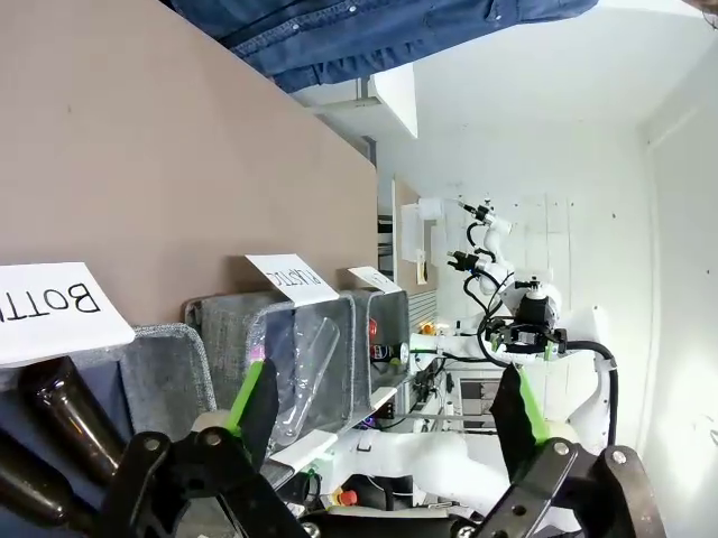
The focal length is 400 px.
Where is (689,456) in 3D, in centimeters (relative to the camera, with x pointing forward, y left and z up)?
(253.1, -283.0, -147.3)

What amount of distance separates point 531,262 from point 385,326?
3114mm

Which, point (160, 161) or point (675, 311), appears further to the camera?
point (675, 311)

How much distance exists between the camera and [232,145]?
0.44 metres

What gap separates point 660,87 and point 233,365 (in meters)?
3.64

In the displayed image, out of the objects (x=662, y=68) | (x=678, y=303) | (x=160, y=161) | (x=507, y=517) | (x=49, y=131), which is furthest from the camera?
(x=678, y=303)

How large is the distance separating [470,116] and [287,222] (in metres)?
3.54

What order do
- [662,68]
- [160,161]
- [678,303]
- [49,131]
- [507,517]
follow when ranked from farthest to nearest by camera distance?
[678,303]
[662,68]
[160,161]
[49,131]
[507,517]

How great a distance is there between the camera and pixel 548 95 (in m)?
2.97

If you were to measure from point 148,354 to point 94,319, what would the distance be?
97 mm

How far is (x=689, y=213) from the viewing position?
8.962 ft

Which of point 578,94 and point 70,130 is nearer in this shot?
point 70,130

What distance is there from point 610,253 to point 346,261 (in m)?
3.47

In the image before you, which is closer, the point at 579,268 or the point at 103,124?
the point at 103,124

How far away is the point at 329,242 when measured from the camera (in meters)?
0.73

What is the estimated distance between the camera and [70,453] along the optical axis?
8.77 inches

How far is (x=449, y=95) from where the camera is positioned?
323.2 cm

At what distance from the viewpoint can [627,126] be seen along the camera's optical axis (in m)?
3.17

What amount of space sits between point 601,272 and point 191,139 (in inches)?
151.82

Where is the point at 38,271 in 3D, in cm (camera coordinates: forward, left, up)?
(21.9, 23.1, 1.2)

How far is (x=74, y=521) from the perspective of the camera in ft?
0.65

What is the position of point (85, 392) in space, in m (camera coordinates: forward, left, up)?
(0.237, 0.203, -0.075)

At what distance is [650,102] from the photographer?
2642 millimetres
